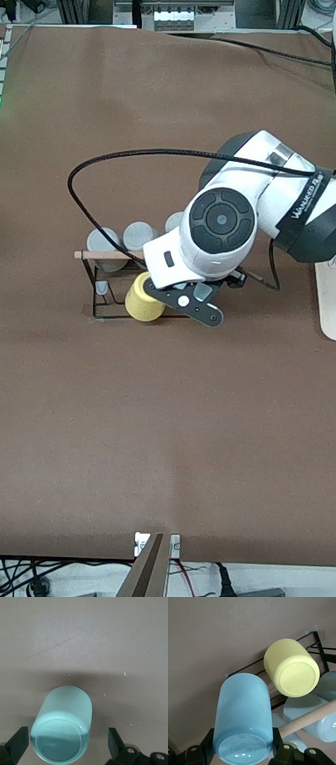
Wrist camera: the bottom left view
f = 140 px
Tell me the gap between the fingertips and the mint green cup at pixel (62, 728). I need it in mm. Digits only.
44
